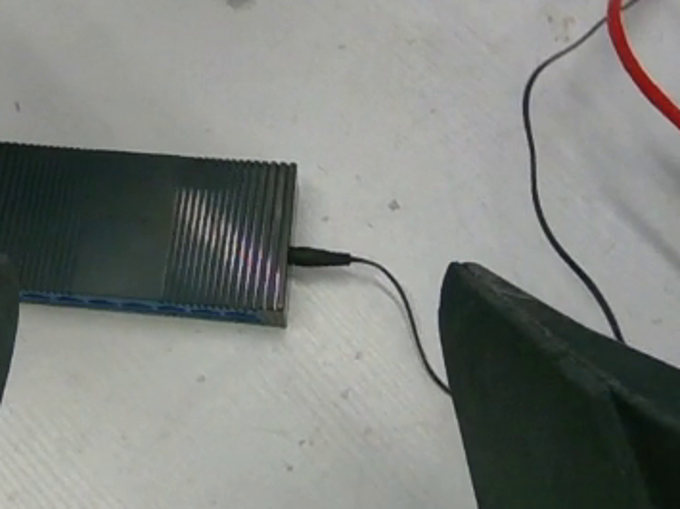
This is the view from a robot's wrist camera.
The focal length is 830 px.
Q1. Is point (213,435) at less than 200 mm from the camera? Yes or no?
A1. no

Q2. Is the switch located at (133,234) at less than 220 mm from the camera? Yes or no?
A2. no

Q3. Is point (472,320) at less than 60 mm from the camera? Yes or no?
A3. no

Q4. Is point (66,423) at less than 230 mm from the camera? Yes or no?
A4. no

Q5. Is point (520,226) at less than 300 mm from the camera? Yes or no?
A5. no

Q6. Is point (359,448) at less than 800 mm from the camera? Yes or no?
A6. yes

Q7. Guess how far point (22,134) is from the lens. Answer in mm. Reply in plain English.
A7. In this image, the depth of point (22,134) is roughly 380 mm.

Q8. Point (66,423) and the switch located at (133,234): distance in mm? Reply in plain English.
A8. The 3D distance between point (66,423) and the switch located at (133,234) comes to 84 mm.

